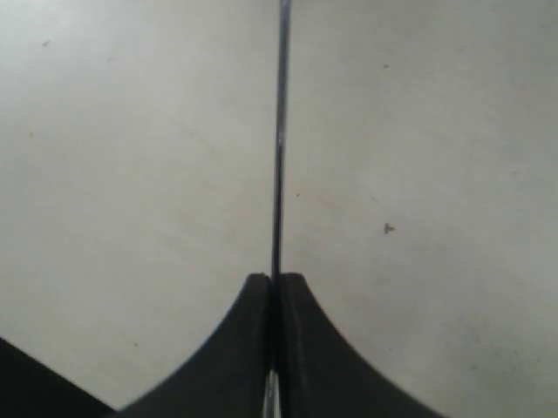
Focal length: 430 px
### What's the distance from my viewpoint to the thin grey metal skewer located at (280, 131)? Say it as you would aloud.
Twenty centimetres

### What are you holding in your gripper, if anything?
A thin, straight grey rod

### does the spot at (112, 97) sit closer to the lens than the spot at (541, 105) does
No

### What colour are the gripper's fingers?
Your gripper's fingers are black.

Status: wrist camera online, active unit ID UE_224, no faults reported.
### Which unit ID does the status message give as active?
UE_224

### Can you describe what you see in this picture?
Two dark gripper fingers hold a thin, shiny rod that extends away over a pale, speckled surface, with a dark area in the bottom-left corner.

### Distance, the thin grey metal skewer located at (280, 131) to the spot at (392, 70)? Say it as you would aloud.
Six centimetres

### how far between the spot at (541, 105) and the spot at (323, 157)
Say it as you would aloud.
Nine centimetres

